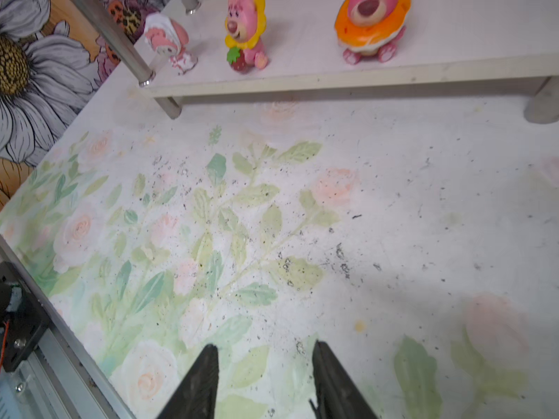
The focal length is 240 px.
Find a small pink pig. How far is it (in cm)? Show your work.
Position in the image: (165, 35)
Edge pixels: (158, 53), (183, 28)
Span in pixels = √((183 − 158)² + (53 − 28)²) = 35 px
Actual span ≈ 4.3 cm
Distance from the camera = focal length × actual span / span in pixels = 240 × 4.3 / 35 = 29.5 cm
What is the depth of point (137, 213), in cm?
34.5
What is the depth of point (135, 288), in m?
0.291
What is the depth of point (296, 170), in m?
0.275
